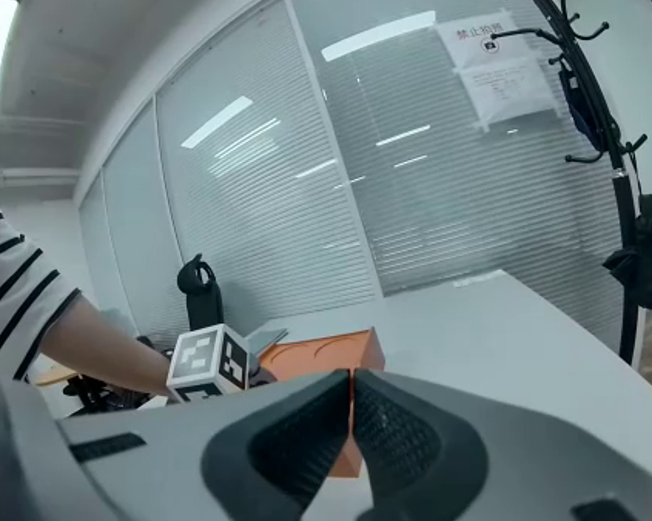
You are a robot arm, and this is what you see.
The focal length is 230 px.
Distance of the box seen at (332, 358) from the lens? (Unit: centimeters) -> I'd say 39.8 cm.
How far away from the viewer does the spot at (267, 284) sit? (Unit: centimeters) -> 109.7 cm, roughly.
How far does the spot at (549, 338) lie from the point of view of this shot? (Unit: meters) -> It's 0.286 m away.
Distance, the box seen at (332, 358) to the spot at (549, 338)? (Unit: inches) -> It comes to 15.2 in.
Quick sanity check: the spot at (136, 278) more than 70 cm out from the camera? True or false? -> true
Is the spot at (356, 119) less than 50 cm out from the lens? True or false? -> false
